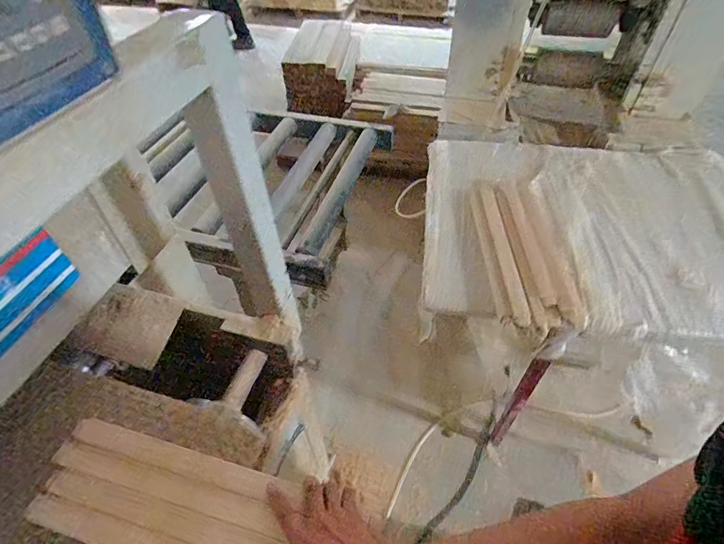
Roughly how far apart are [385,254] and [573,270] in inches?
46.45

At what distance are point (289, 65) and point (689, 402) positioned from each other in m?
2.495

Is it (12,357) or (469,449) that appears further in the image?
(469,449)

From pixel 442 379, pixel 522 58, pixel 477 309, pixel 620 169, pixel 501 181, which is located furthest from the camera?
pixel 442 379

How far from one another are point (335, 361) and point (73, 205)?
1238mm

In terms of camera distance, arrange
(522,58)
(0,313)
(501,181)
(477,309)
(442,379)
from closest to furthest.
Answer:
(0,313) → (477,309) → (501,181) → (522,58) → (442,379)

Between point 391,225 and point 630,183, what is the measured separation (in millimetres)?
1070

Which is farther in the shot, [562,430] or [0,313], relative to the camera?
[562,430]

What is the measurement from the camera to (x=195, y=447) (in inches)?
21.84

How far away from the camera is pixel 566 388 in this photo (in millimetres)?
1548

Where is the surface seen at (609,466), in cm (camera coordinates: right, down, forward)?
(85.0, 66.9, 139.5)

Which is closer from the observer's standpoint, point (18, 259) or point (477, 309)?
point (18, 259)

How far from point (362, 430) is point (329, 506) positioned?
1079mm

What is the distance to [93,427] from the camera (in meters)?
0.550

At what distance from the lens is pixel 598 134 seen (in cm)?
146.5

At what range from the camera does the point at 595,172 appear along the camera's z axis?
1.210 metres

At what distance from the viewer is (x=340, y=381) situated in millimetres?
1605

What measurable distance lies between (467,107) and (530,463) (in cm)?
140.1

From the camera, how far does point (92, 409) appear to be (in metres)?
0.578

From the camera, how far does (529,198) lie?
41.84 inches

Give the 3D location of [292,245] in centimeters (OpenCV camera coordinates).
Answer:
(-32.8, -12.2, 190.9)

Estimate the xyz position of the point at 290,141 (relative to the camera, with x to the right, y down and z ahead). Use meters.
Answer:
(-0.294, -0.537, 1.677)

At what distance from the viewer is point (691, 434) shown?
1.053 m
